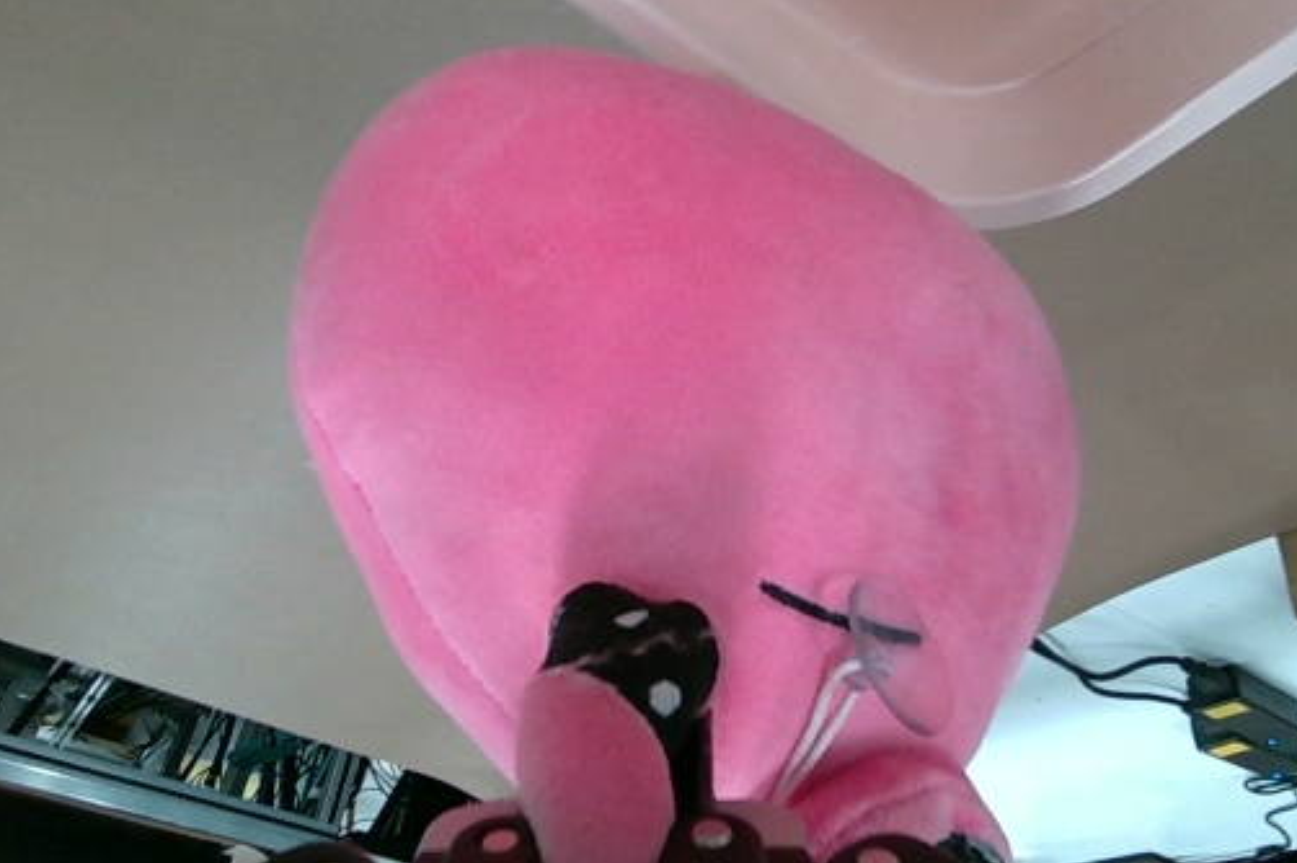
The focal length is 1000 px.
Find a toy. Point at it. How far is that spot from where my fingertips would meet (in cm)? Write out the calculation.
Where the fingertips would meet: pixel (630, 755), depth ≈ 16.4 cm
Toy: pixel (691, 388), depth ≈ 18.5 cm
Forward = object depth − fingertip depth = 18.5 − 16.4 = 2.1 cm
Right of the fingertips ≈ 1.0 cm
Down from the fingertips ≈ -6.0 cm
Total distance = √(forward² + right² + down²) = √(2.1² + 1.0² + (-6.0)²) = 6.4 cm
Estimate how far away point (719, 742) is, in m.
0.157
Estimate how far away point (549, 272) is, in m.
0.195
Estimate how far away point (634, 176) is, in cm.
20.3
